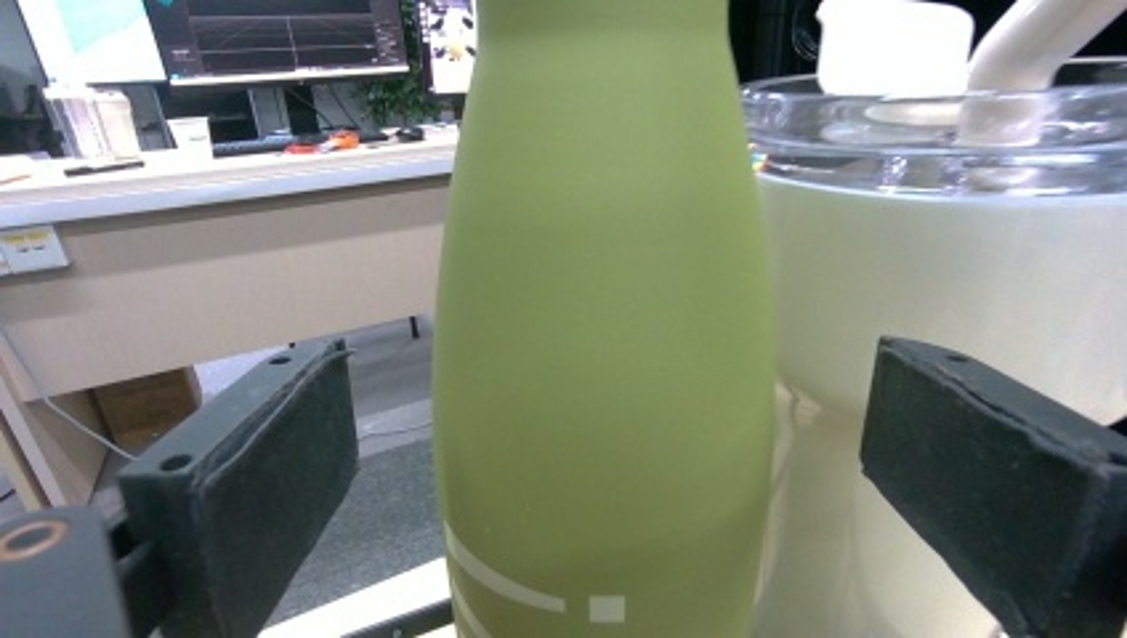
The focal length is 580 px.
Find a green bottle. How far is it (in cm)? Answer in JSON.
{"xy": [604, 370], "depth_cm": 8.5}
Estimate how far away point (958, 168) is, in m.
0.105
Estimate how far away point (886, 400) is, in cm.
8.9
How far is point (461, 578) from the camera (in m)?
0.103
